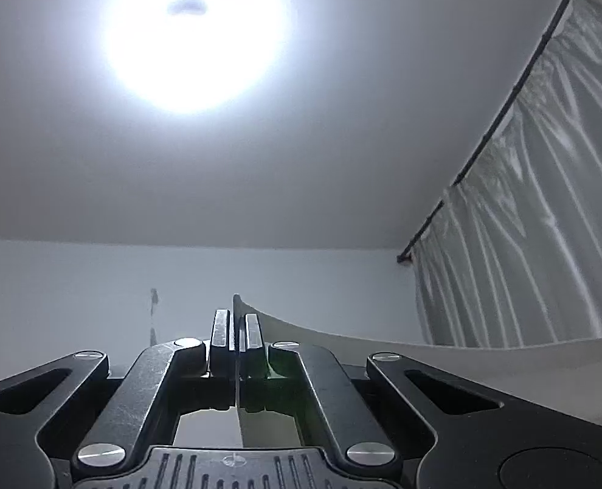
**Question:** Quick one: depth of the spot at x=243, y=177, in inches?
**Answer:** 64.6 inches

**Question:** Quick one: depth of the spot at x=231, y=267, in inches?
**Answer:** 77.0 inches

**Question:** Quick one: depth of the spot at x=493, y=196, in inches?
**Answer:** 59.6 inches

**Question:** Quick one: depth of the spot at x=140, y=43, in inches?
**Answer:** 44.1 inches

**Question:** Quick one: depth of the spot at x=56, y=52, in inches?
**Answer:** 42.8 inches

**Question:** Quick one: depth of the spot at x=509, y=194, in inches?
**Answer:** 56.1 inches

